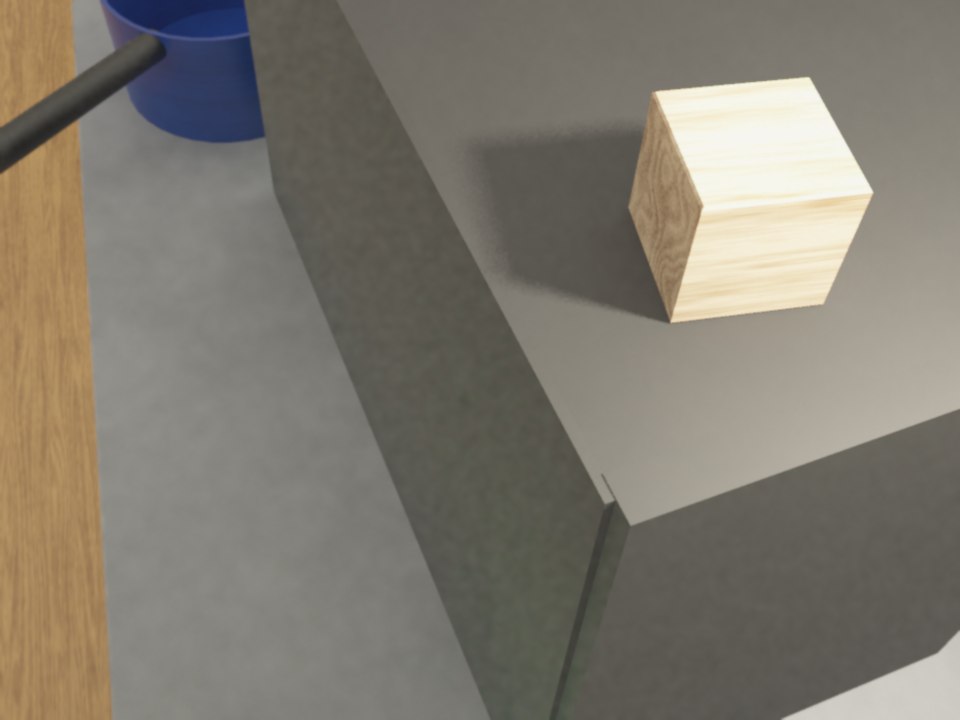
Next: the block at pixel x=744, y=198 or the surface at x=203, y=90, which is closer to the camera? block at pixel x=744, y=198
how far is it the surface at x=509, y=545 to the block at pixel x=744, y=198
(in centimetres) 17.8
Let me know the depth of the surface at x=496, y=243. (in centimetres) 36.6
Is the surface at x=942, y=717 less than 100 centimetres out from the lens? Yes
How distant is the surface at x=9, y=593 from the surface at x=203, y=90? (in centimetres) 100.5
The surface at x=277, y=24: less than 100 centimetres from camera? Yes
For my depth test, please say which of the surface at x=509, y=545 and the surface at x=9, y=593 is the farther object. surface at x=9, y=593
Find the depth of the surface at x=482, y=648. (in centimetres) 54.3
